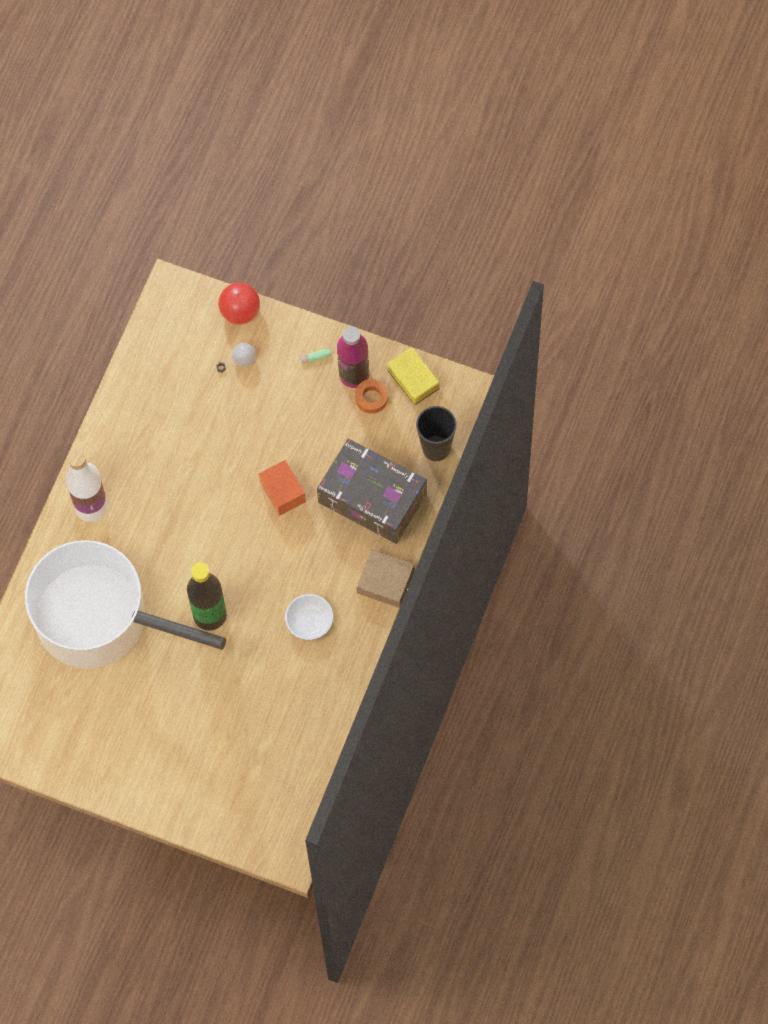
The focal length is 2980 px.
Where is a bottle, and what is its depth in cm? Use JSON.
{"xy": [85, 488], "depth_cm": 517.4}
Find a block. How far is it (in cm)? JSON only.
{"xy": [282, 487], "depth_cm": 528.1}
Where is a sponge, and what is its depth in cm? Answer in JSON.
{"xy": [413, 376], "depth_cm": 536.7}
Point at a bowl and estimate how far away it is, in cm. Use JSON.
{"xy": [309, 616], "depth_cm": 523.8}
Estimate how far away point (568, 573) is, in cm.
592.4
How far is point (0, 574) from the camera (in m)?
5.944
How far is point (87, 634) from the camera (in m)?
5.233
